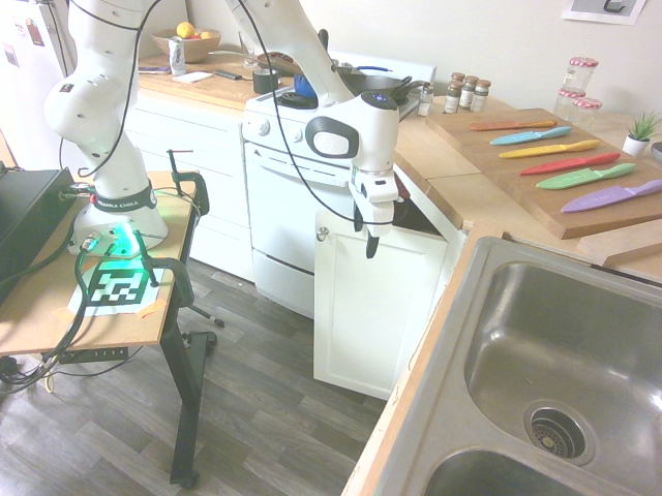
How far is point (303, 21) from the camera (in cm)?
69.5
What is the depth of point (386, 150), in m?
0.773
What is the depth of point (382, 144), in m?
0.761
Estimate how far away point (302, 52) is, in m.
0.772
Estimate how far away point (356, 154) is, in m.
0.778
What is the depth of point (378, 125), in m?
0.739
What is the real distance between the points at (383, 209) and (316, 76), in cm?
29.9
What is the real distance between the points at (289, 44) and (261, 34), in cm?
5.7
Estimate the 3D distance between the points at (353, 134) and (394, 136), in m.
0.080
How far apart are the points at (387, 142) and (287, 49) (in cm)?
24.5
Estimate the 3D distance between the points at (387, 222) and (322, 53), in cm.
35.2
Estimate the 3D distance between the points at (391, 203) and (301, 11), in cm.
37.2
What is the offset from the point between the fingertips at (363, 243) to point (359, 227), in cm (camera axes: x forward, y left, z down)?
2.0, 0.8, -3.8
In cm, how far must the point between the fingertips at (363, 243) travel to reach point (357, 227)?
4.4
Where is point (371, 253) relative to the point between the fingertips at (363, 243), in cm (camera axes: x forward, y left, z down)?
-3.9, -1.6, 2.4
